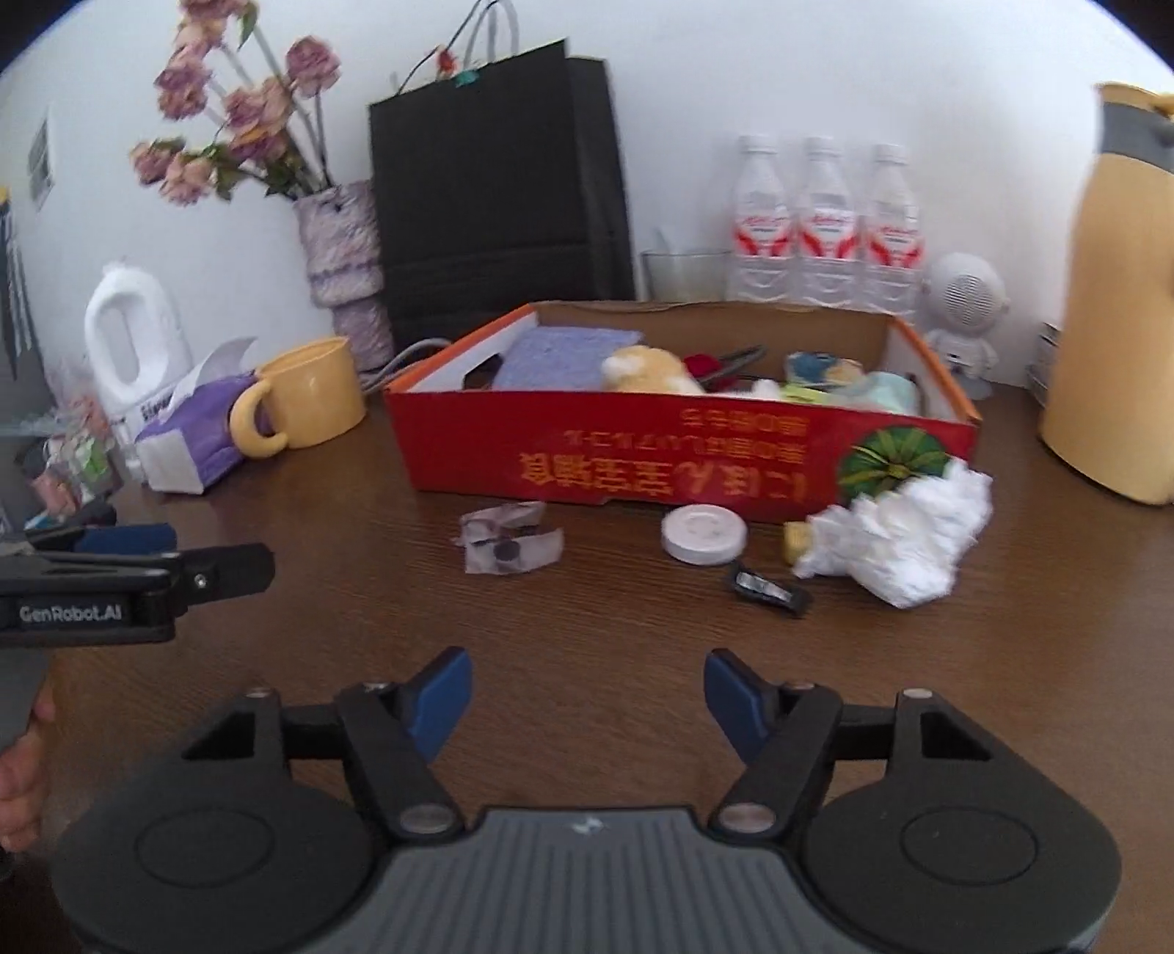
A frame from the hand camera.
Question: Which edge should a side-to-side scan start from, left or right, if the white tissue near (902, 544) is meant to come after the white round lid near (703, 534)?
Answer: Left

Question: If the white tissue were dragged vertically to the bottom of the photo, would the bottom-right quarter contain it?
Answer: Yes

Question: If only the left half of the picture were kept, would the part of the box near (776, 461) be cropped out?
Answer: Yes

